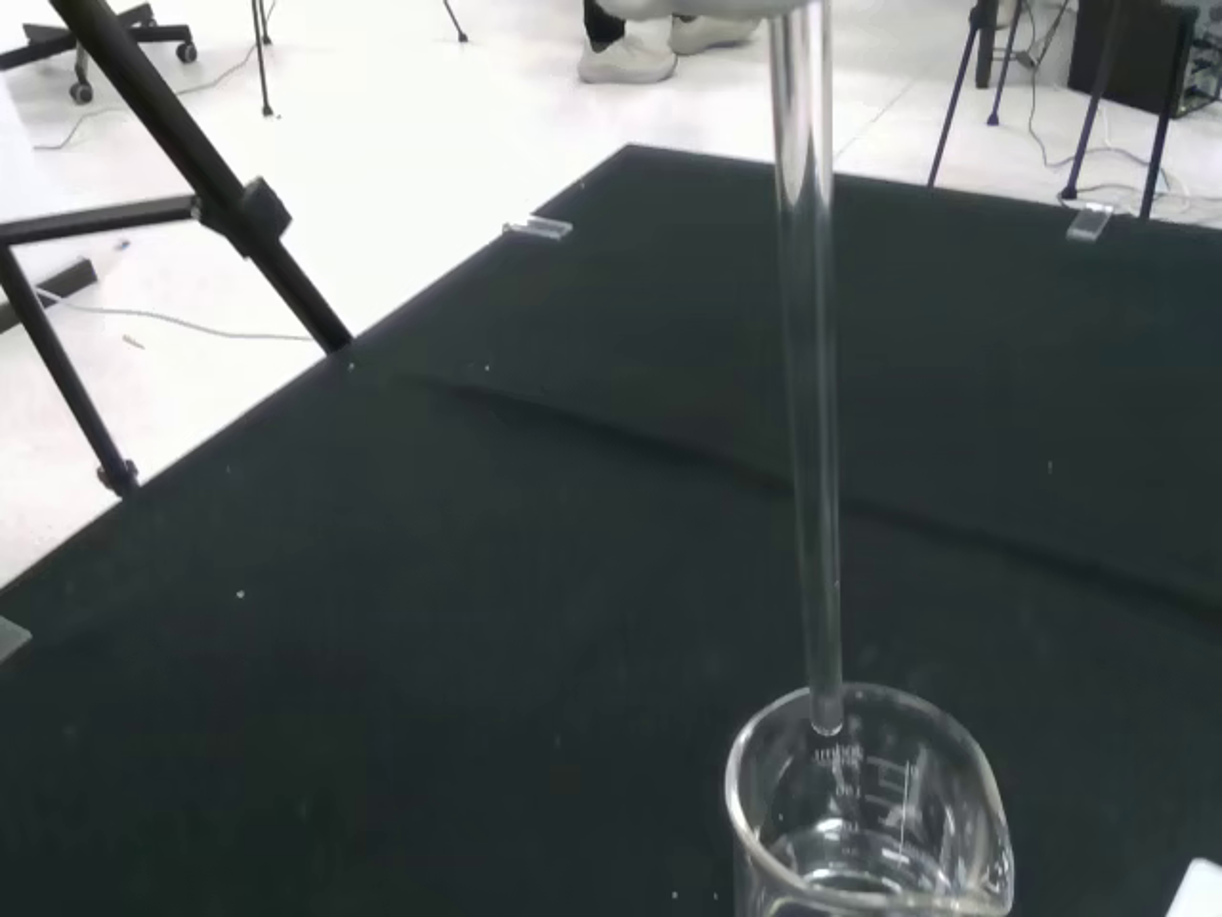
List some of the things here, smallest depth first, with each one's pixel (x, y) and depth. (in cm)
glass beaker: [900, 810]; 34.2 cm
clear plastic clip: [12, 637]; 51.3 cm
black tripod: [254, 220]; 67.2 cm
clear plastic clip: [1093, 218]; 74.0 cm
clear plastic clip: [531, 226]; 79.9 cm
black tripod: [1179, 58]; 226.2 cm
white shoe: [627, 60]; 305.0 cm
black office chair: [44, 42]; 340.8 cm

